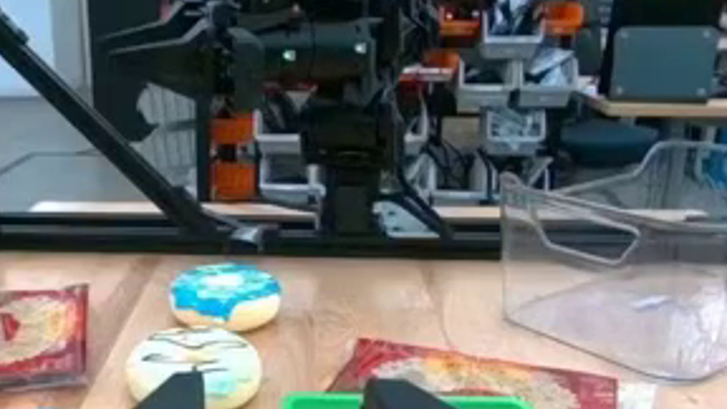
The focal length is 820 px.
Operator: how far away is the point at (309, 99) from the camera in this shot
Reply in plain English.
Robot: Seen from the camera, the point at (309, 99) lies at a depth of 68.6 centimetres.
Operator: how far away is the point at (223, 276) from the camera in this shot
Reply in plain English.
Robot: Seen from the camera, the point at (223, 276) lies at a depth of 60.0 centimetres.
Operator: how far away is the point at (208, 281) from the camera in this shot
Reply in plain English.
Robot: Seen from the camera, the point at (208, 281) lies at a depth of 58.9 centimetres.
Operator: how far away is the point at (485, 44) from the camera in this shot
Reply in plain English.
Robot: Seen from the camera, the point at (485, 44) lies at a depth of 250.8 centimetres.
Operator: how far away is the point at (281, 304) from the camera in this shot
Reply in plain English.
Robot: Seen from the camera, the point at (281, 304) lies at a depth of 62.9 centimetres.
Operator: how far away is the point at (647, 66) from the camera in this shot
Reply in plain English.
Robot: Seen from the camera, the point at (647, 66) lies at a depth of 246.6 centimetres.
